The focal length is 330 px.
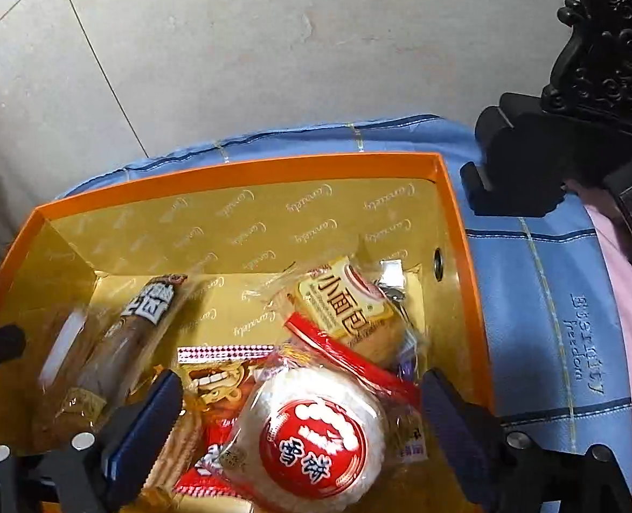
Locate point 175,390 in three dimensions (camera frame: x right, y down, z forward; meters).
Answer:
(-0.045, 0.043, 0.095)

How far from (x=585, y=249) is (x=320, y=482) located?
1.003ft

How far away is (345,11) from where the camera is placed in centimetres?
23.9

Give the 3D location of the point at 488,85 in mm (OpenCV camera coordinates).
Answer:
(177, -177, 274)

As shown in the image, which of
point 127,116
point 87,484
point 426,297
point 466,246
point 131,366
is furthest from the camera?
point 127,116

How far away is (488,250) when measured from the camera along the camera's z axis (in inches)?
10.52

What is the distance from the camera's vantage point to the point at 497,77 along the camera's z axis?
0.264 m

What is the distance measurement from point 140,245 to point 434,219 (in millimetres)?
237

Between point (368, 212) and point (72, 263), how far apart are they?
28.9 cm

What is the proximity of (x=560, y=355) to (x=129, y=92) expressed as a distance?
1.621ft

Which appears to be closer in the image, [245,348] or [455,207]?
[455,207]

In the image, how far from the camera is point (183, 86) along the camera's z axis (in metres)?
0.305

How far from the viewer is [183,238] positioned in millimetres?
254

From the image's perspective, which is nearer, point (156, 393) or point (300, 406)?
point (156, 393)

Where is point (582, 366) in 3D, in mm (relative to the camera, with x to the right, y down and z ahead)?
(212, 80, 188)

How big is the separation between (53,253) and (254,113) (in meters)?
0.254

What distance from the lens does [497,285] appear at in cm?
24.5

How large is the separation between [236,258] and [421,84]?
0.246 m

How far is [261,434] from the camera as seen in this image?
13.8 centimetres

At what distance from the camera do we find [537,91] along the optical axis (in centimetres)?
26.2

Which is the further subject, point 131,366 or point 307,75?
point 307,75

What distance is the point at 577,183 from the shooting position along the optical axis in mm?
252

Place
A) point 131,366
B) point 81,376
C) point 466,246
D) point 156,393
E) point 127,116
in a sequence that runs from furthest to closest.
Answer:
point 127,116 → point 131,366 → point 81,376 → point 466,246 → point 156,393
